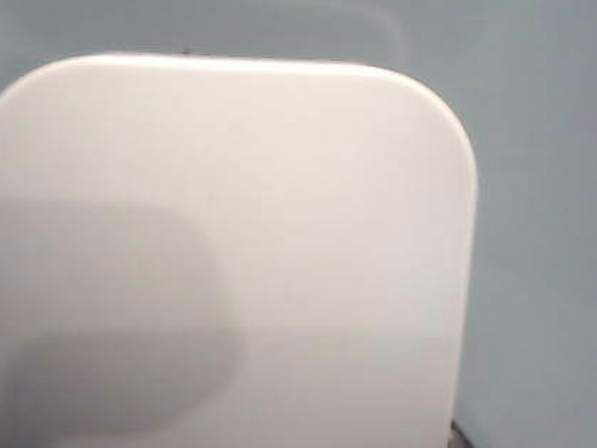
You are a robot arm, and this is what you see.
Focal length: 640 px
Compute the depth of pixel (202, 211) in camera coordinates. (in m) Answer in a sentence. Relative to the camera, pixel (202, 211) sits at a depth of 0.082 m.
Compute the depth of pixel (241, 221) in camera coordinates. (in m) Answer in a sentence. Pixel (241, 221) has a depth from the camera of 0.083 m.
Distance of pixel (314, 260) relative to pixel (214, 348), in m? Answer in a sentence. In the real scene, pixel (214, 348) and pixel (314, 260) are separated by 0.018 m, point to point.
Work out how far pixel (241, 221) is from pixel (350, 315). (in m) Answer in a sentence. From pixel (241, 221) to pixel (350, 315) it is 0.020 m.
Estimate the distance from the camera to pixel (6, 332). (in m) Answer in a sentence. The image puts pixel (6, 332) at a depth of 0.082 m.
